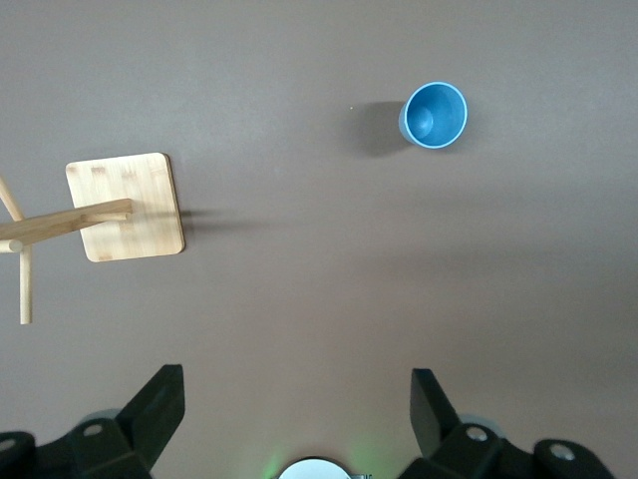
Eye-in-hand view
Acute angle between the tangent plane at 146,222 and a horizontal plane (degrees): 0 degrees
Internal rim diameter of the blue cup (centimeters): 7.1 cm
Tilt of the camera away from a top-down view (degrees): 12 degrees
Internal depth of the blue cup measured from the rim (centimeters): 10.2 cm
